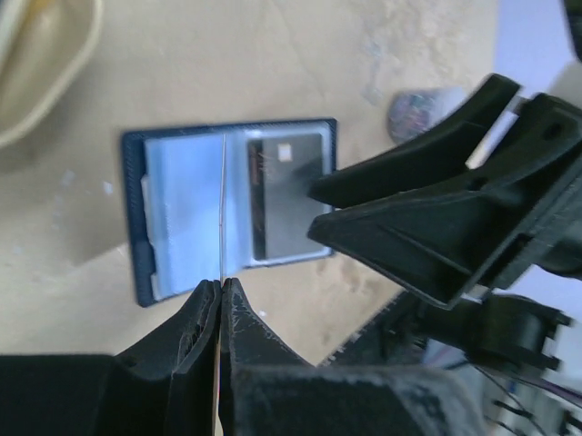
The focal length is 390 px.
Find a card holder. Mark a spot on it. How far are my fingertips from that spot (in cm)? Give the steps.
Where the fingertips would meet: at (221, 288), depth ≈ 14.8 cm
Card holder: at (280, 152), depth ≈ 26.3 cm
Ahead = object depth - fingertip depth = 26.3 - 14.8 = 11.5 cm
Right of the fingertips ≈ 3.3 cm
Down from the fingertips ≈ -7.2 cm
Straight-line distance = √(ahead² + right² + down²) = √(11.5² + 3.3² + (-7.2)²) = 14.0 cm
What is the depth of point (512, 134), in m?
0.191
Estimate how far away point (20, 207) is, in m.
0.181
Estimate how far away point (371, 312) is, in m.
0.447
